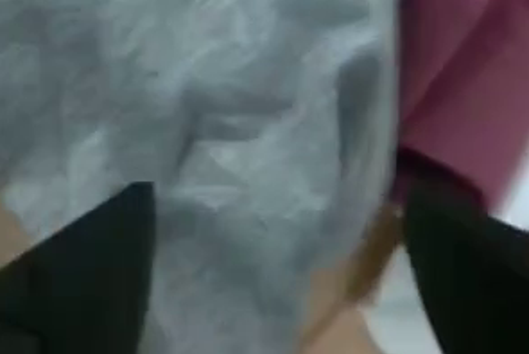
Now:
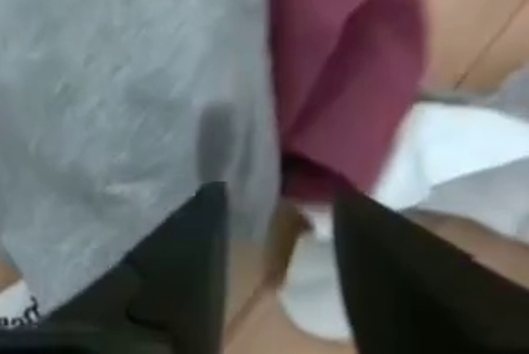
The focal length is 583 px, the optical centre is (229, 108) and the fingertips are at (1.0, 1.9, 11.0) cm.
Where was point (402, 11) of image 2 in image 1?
out of view
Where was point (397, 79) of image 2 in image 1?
out of view
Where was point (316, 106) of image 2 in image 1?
[439, 94]
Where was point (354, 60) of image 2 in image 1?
[491, 41]
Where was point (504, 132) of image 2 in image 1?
out of view
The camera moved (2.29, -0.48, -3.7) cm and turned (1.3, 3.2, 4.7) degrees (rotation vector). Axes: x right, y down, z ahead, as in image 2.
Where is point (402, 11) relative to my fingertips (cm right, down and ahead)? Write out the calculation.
Match in image 1: out of view, so can't triangulate
Depth by eye ≈ 22.4 cm
Right of the camera = (x − centre x) × depth / focal length = (402 − 229) × 22.4 / 583 = 6.6 cm
Down from the camera = (y − centre y) × depth / focal length = (11 − 108) × 22.4 / 583 = -3.7 cm
From the fingertips = (right, down, depth) − fingertips = (6.6, -3.7, 22.4) − (1.0, 1.9, 11.0) = (5.6, -5.6, 11.4) cm
If I closed now, would that point be between the fingertips? no
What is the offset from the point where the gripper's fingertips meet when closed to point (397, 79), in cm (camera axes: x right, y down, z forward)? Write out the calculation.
Match in image 1: out of view, so can't triangulate
Depth by eye ≈ 22.3 cm
Right of the camera = (x − centre x) × depth / focal length = (397 − 229) × 22.3 / 583 = 6.4 cm
Down from the camera = (y − centre y) × depth / focal length = (79 − 108) × 22.3 / 583 = -1.1 cm
From the fingertips = (right, down, depth) − fingertips = (6.4, -1.1, 22.3) − (1.0, 1.9, 11.0) = (5.4, -3.0, 11.3) cm
If I closed now, would that point be between the fingertips? no
